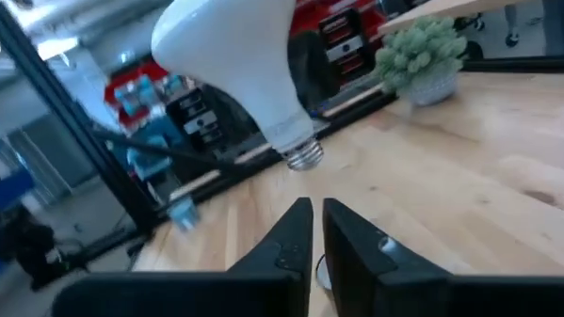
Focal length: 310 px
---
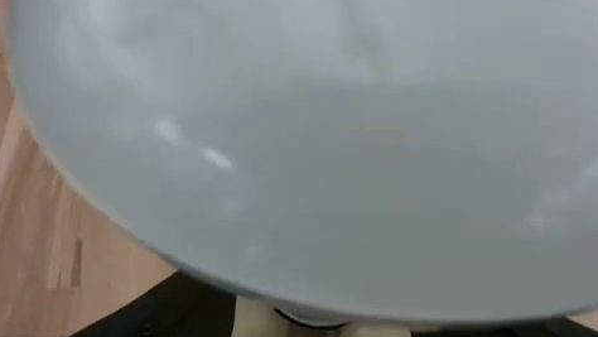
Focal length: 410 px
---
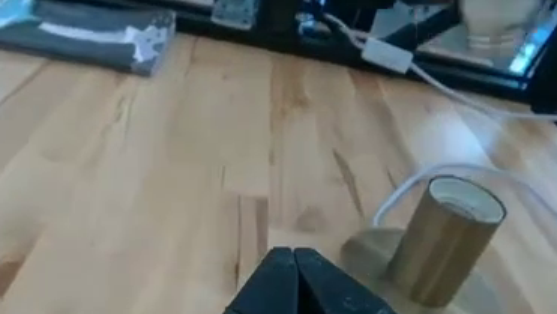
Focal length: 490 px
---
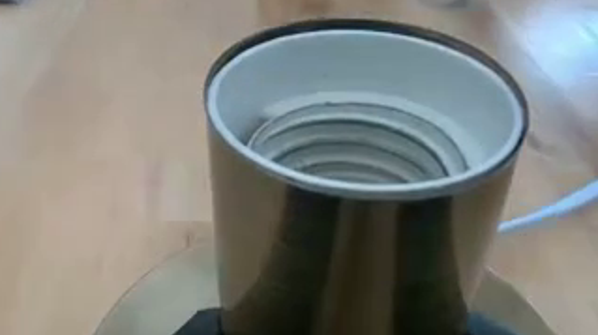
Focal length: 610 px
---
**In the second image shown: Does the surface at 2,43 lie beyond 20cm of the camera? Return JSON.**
{"answer": true}

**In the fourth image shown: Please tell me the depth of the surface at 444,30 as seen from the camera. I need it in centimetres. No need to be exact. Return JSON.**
{"answer_cm": 32}

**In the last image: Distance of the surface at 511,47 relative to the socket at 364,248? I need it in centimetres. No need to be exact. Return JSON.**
{"answer_cm": 28}

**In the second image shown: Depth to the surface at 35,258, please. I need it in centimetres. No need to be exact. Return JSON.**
{"answer_cm": 21}

